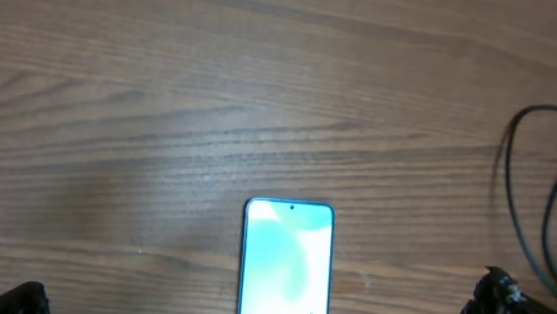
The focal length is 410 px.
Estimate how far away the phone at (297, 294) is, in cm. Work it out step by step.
Physical size: about 7.4 cm
Edges: (240, 291), (329, 297)
Apparent size = sqrt((329 - 240)^2 + (297 - 291)^2) = 89 px
Distance = focal length * physical size / apparent size = 410 * 7.4 / 89 = 34.1 cm
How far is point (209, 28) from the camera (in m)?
0.338
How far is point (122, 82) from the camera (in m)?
0.318
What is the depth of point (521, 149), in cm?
40.6
